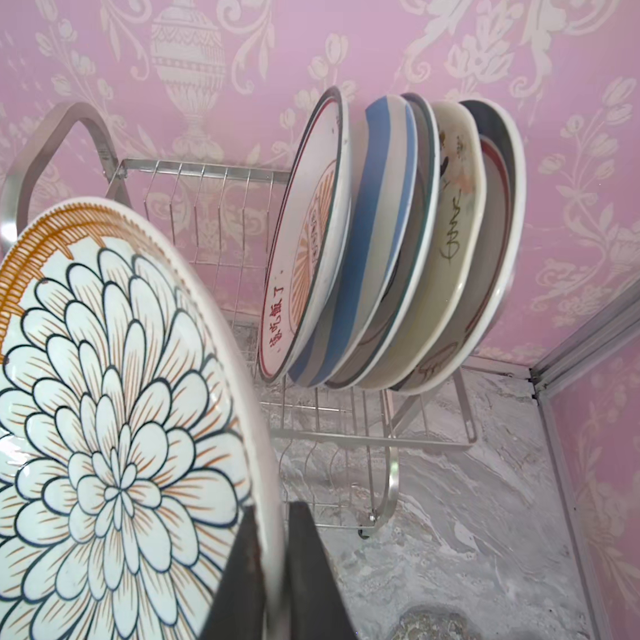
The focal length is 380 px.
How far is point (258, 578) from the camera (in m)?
0.07
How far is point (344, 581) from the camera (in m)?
0.47
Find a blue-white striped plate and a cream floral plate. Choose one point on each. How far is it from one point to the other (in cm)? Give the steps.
Blue-white striped plate: at (385, 137), depth ~ 23.2 cm
Cream floral plate: at (117, 455), depth ~ 16.0 cm
Offset across the image ~ 20.5 cm
Depth offset = 23.2 - 16.0 = 7.2 cm
Straight-line distance = sqrt(offset across the image**2 + depth offset**2) = sqrt(20.5**2 + 7.2**2) = 21.7 cm
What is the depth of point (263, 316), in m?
0.35
